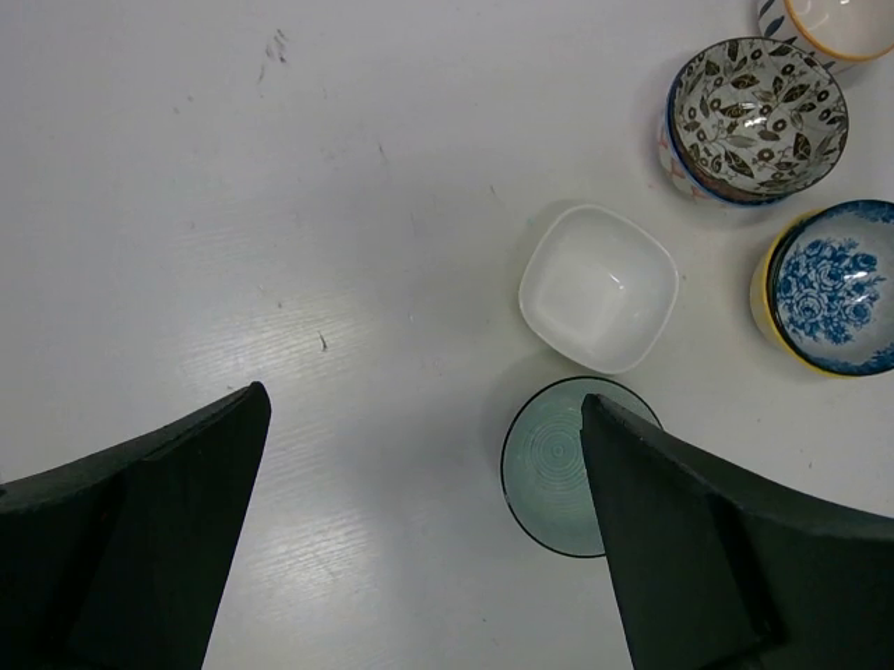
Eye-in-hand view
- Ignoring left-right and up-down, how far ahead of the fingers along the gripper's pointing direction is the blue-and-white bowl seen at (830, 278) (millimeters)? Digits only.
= 219
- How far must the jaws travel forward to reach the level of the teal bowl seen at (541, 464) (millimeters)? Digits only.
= 82
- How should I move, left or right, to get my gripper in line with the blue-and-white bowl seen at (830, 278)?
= right
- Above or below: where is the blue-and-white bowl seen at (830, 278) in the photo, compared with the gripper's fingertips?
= above
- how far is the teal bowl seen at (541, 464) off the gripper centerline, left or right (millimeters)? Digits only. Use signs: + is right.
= +67
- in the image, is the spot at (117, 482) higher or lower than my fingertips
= lower
